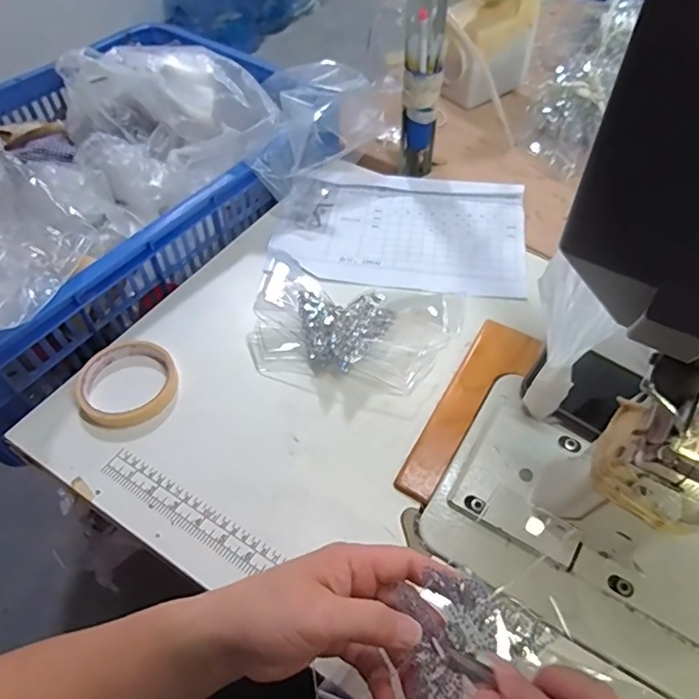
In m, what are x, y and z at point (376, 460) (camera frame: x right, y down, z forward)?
(0.023, 0.096, 0.468)

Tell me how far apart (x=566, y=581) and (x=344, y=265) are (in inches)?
15.16

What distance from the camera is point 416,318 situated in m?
0.566

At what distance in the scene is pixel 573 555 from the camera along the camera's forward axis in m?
0.405

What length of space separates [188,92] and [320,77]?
0.611 feet

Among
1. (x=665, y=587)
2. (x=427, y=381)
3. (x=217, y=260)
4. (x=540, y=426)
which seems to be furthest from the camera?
(x=217, y=260)

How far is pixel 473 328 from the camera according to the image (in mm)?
560

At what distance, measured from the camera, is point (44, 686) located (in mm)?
303

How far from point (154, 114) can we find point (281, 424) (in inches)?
20.79

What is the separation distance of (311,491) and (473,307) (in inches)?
10.44

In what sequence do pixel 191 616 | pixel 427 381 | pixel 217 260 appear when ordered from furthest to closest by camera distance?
pixel 217 260 → pixel 427 381 → pixel 191 616

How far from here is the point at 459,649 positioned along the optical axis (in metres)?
0.286

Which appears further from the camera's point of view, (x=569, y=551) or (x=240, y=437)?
(x=240, y=437)

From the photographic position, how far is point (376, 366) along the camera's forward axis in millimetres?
528

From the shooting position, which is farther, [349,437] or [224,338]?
[224,338]

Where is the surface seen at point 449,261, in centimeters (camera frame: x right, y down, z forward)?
(11.5, -10.1, 62.5)

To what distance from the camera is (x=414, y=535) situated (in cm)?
43.1

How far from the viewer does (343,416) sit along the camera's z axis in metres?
0.497

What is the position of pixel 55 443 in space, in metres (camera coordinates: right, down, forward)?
(-0.260, 0.084, 0.481)

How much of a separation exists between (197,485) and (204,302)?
0.692 feet

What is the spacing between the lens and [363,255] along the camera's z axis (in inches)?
24.93

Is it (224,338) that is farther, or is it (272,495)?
(224,338)

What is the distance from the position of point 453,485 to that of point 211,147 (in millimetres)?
463
